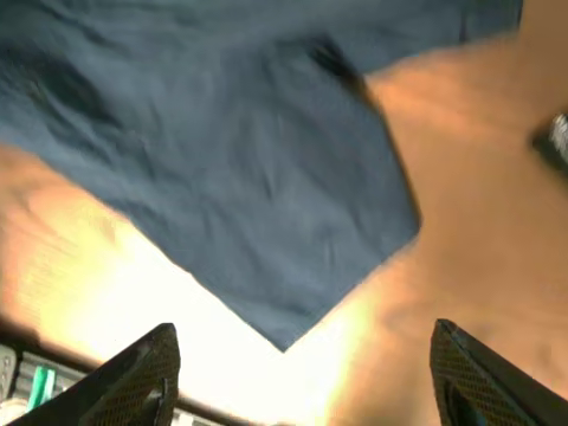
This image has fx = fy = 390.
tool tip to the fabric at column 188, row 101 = 37.7 centimeters
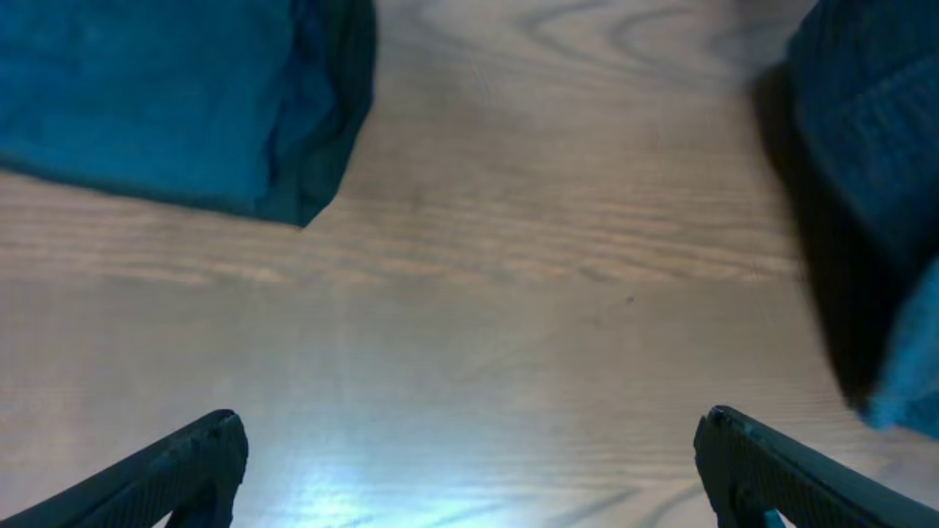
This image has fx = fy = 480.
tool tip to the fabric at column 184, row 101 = 32.7 centimeters
